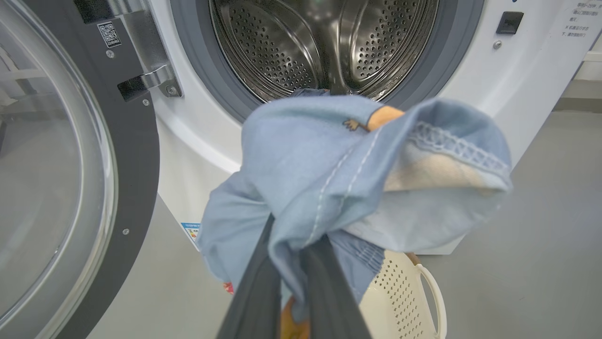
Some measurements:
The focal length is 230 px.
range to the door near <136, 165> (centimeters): 23.9
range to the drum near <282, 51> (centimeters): 57.1
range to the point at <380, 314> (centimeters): 41.4
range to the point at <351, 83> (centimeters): 60.5
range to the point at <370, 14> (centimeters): 51.5
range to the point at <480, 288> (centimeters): 43.5
